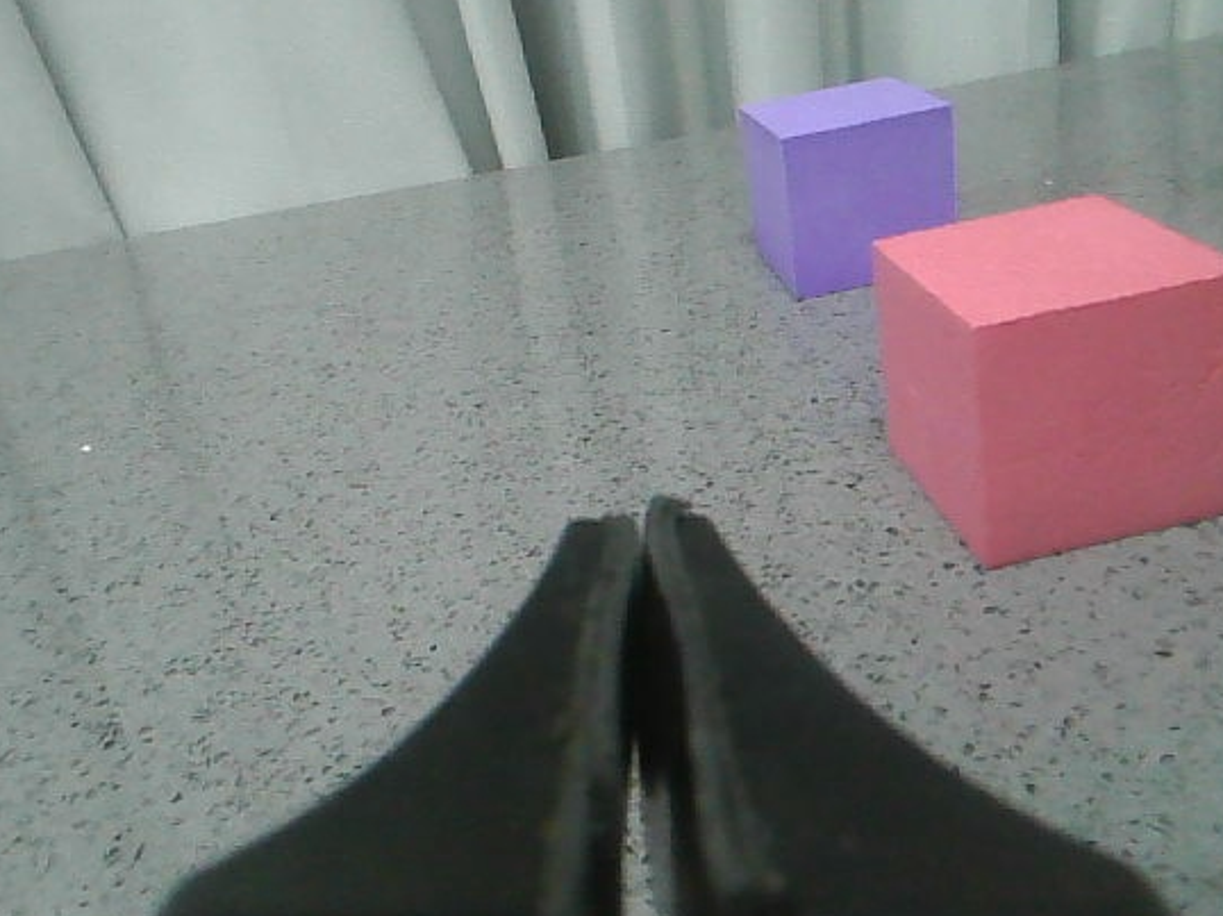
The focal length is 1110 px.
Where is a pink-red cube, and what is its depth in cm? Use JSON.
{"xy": [1067, 342], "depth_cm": 22.5}
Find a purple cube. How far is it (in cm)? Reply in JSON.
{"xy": [849, 164], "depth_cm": 38.0}
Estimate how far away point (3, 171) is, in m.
0.596
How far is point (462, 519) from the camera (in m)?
0.298
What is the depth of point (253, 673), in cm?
25.1
